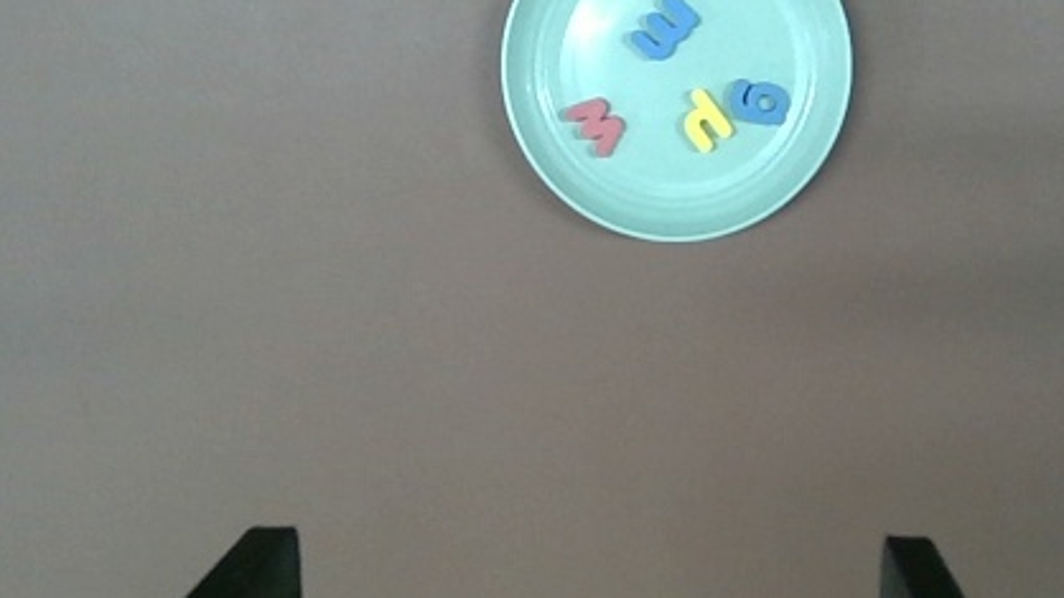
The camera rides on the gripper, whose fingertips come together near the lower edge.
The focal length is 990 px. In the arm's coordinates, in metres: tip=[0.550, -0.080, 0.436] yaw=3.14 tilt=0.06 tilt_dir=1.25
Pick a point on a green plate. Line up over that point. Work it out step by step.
Green plate: at (571, 179)
Going straight down, the gripper lands at: (649, 216)
Gap right in the picture ~ -0.046 m
Gap up in the picture ~ 0.022 m
Picture right, in the arm's axes = (cos(yaw), sin(yaw)) = (cos(3.14), sin(3.14)) = (-1.000, 0.002)
Picture up, in the arm's axes = (-sin(yaw), cos(yaw)) = (-0.002, -1.000)
Move = gap right * picture right + gap up * picture up = -0.046 * (-1.000, 0.002) + 0.022 * (-0.002, -1.000) = (0.046, -0.022) m
Goal = tip + move = (0.550, -0.080) + (0.046, -0.022) = (0.596, -0.102) m
Distance to move = sqrt(0.046**2 + (-0.022)**2) = 0.051 m
Lined up to begin with (within 0.02 m)? 0.051 >= 0.02, so no
